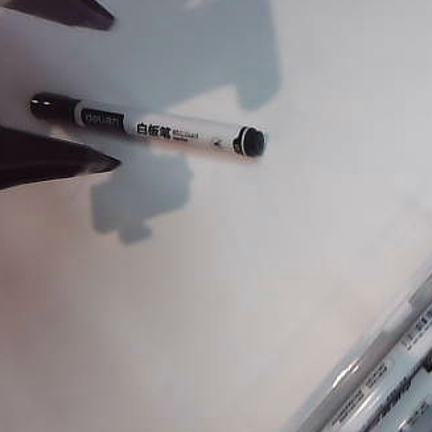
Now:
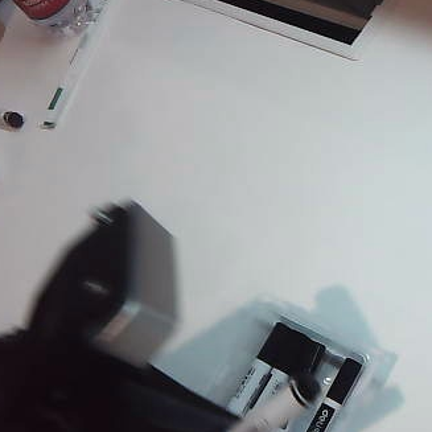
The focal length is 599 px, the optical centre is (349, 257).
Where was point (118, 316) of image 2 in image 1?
moved
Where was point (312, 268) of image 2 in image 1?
out of view
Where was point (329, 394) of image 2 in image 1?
out of view
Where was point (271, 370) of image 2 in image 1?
out of view
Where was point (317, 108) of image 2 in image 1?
out of view
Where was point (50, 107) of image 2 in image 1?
out of view
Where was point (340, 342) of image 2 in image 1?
out of view
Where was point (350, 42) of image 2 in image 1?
out of view
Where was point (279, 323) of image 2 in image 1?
out of view
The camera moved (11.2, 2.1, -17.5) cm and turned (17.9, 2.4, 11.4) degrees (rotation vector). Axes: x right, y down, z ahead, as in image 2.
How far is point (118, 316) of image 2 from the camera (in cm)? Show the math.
Same point in image 1: it moved, so can't triangulate
Depth by eye ≈ 20.9 cm
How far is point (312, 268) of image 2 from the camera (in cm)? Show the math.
Same point in image 1: out of view, so can't triangulate
Depth by eye ≈ 47.5 cm
